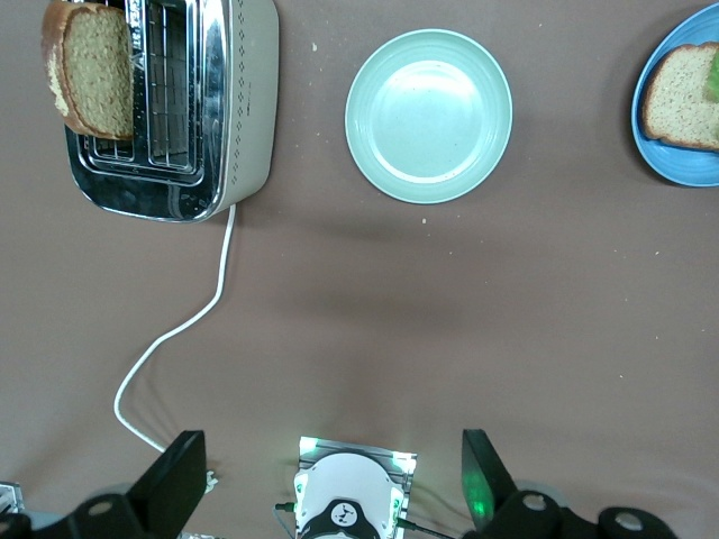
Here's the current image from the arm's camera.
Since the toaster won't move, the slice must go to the right in the image to meet it.
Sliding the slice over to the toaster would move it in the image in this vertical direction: down.
